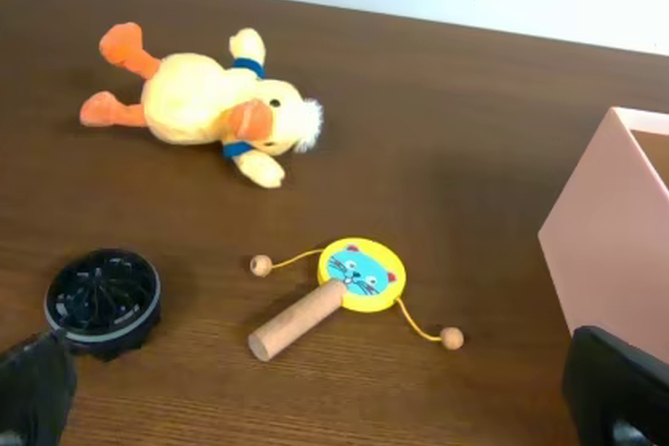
Which side of centre would the yellow plush duck appear on in a copy of this photo wrongly mirrored left-to-right once, right or left?
Answer:
right
Someone who gets it right says the yellow plush duck is on which side of the gripper in the camera view, left or right?
Answer:
left
